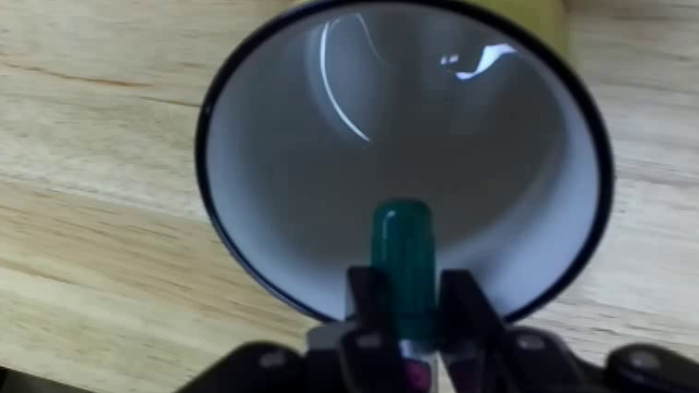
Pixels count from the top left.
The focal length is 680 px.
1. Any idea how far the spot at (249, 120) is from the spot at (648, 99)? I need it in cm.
It's about 13.0 cm.
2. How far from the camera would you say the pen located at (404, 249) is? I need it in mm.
Roughly 162 mm from the viewpoint.
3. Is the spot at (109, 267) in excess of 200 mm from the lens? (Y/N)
Y
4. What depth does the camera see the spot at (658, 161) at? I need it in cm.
Estimated at 23.6 cm.
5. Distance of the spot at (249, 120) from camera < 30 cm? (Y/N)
Y
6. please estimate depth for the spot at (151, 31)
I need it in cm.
Its depth is about 25.5 cm.
